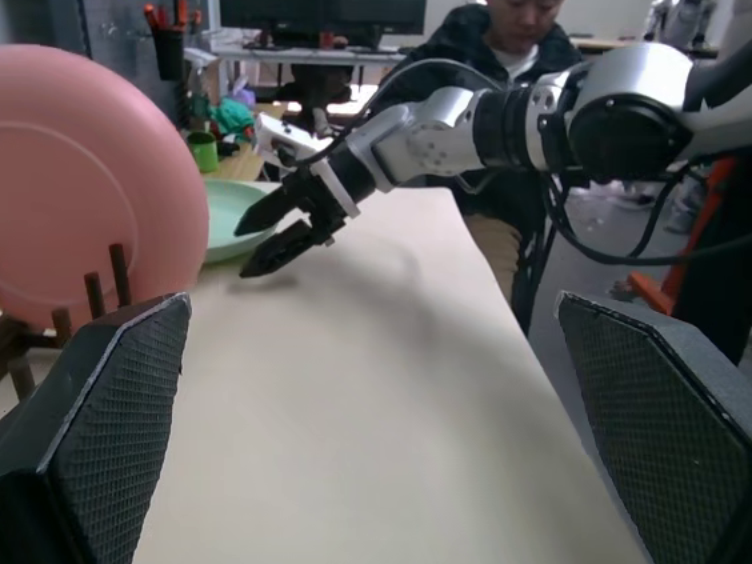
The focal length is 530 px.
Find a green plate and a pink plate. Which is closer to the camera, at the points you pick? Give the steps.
Green plate: at (228, 196), depth ≈ 63.3 cm
Pink plate: at (39, 156), depth ≈ 29.7 cm
Compare the depths: 29.7 < 63.3
Closer: pink plate
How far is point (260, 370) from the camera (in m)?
0.36
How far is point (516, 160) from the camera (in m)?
0.39
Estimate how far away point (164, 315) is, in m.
0.09
